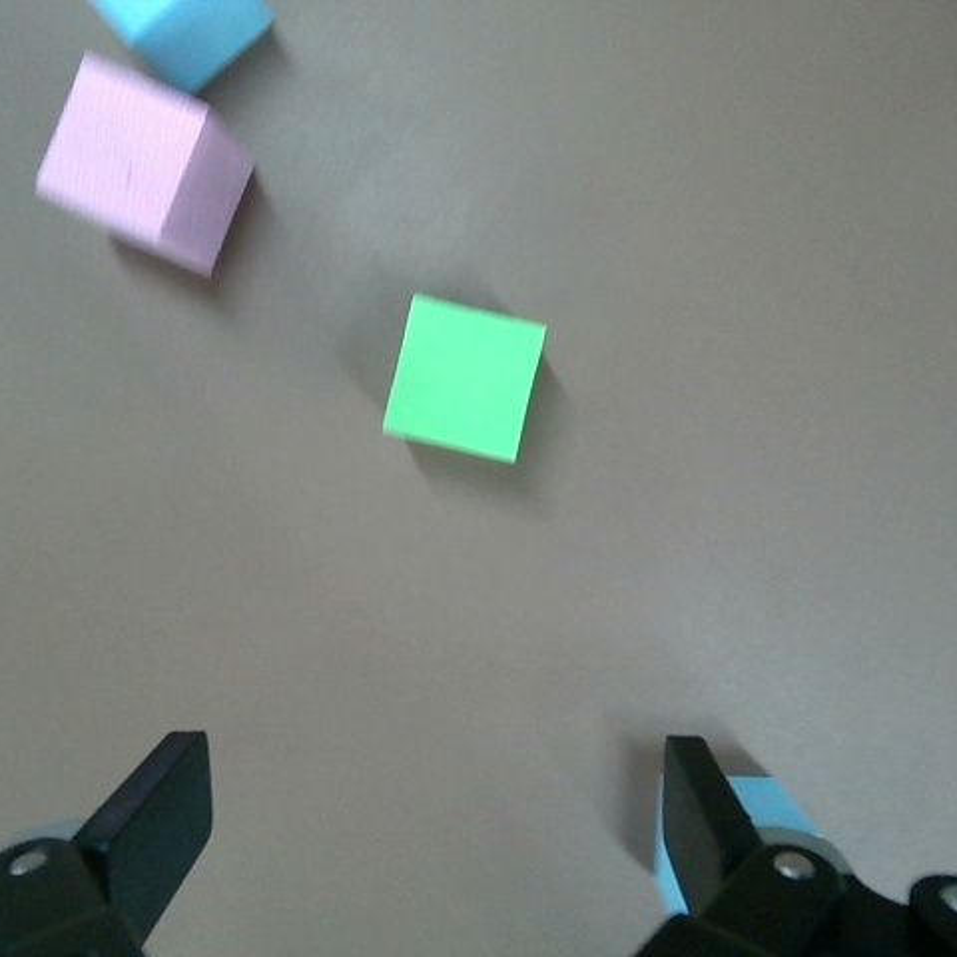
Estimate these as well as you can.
Q: Which way should the blue block at pixel [188, 40] be pushed to move it toward the nearest side edge of the photo, right or left?
A: left
Q: If a person described the green block at pixel [467, 359] as being to the left of the blue block at pixel [188, 40] here, did they get it right?
A: no
Q: If the pink block at pixel [144, 160] is pushed straight away from the green block at pixel [467, 359], which way does the pink block at pixel [144, 160] slide in the image, right or left?
A: left
